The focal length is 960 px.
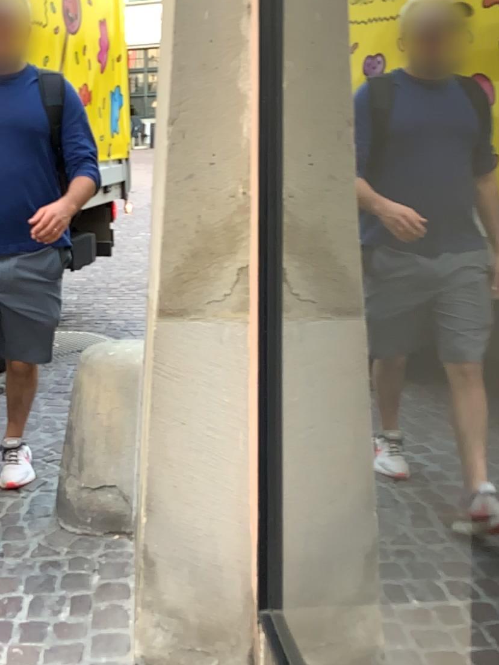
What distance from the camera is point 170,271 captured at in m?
2.14

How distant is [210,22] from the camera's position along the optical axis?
205 cm

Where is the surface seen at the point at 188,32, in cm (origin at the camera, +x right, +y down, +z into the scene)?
(-13, -67, 207)

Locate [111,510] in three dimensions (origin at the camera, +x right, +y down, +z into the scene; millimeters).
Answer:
(-406, 520, 2852)

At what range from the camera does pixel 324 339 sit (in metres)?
2.16

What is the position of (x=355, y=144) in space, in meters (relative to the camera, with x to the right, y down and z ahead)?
(0.23, -0.41, 2.05)

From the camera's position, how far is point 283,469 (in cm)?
217

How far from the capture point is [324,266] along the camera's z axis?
2.13 m

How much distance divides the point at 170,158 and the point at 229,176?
0.53ft

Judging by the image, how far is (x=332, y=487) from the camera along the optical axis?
2.21m

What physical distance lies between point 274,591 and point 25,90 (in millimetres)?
1609

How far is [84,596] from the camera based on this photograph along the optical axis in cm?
253

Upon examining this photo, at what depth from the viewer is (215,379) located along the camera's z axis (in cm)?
216

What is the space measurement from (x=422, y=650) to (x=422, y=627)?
3.8 inches

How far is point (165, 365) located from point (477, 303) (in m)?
0.70

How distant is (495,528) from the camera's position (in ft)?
7.21

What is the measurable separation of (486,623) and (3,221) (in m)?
1.71
